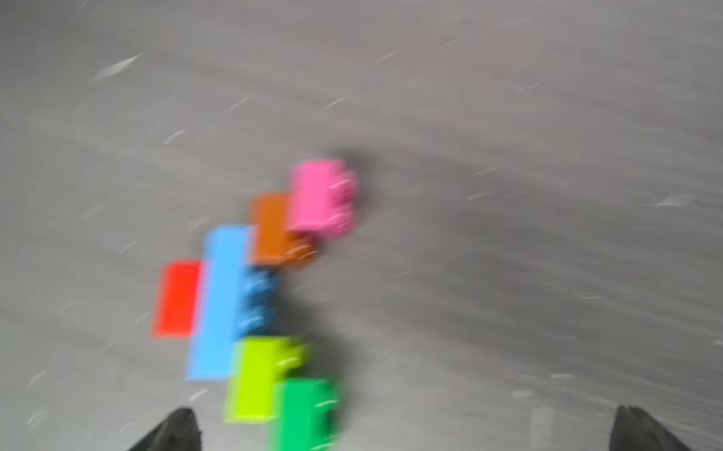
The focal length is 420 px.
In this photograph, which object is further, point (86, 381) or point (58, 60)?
point (58, 60)

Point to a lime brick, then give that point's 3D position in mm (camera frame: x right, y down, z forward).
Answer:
(256, 378), at (-43, 60, 196)

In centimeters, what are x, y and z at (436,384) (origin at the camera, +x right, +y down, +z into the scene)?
(3.9, 7.3, 21.4)

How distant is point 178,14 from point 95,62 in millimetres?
57

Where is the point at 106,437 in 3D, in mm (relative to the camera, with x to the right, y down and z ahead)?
(-121, 95, 237)

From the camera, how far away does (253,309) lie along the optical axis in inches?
8.05

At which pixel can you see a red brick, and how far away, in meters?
(177, 297), 0.216 meters

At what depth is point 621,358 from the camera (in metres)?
0.201

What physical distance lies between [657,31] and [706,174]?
0.090 metres

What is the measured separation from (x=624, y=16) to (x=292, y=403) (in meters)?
0.276

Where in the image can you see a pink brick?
[323,199]

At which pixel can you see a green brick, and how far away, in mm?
(301, 421), 190 mm

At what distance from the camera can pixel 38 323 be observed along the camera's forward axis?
255 mm

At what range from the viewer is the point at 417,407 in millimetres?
214

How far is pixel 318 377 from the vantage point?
22.5 centimetres

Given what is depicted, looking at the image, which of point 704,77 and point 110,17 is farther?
point 110,17

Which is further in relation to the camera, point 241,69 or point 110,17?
point 110,17

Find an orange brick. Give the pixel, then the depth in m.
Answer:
[273,228], 0.211 m

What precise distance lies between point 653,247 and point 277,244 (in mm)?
194

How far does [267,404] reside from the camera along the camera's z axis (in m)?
0.193

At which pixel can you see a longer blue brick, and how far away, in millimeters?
(220, 304), 206 millimeters

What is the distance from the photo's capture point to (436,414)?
21.2 cm

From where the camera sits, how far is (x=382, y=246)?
9.14 inches
